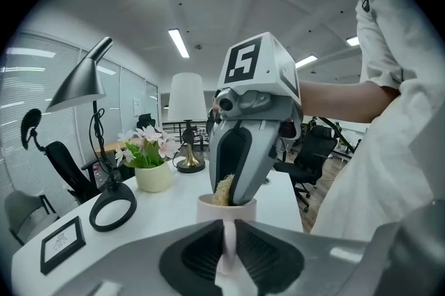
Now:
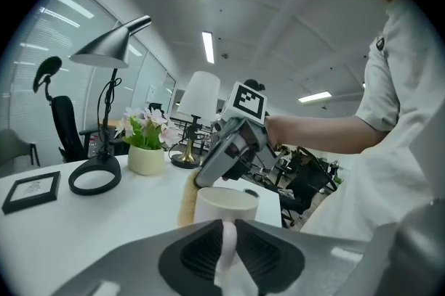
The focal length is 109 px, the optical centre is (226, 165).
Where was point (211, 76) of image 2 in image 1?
[191, 75]
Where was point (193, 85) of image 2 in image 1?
[175, 89]
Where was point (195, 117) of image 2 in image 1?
[187, 121]
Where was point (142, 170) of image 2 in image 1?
[153, 188]
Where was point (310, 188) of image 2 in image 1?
[319, 157]
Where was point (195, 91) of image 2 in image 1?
[179, 95]
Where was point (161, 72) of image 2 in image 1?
[140, 83]
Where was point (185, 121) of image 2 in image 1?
[178, 122]
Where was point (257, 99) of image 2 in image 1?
moved
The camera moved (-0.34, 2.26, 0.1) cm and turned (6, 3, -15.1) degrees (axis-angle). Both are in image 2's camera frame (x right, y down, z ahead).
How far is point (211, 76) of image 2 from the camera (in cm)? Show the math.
Same point in image 1: (191, 75)
Lens distortion: too large to triangulate
Estimated depth ≈ 33.4 cm
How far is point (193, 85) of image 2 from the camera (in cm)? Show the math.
Same point in image 1: (175, 89)
Lens distortion: too large to triangulate
Estimated depth ≈ 33.7 cm
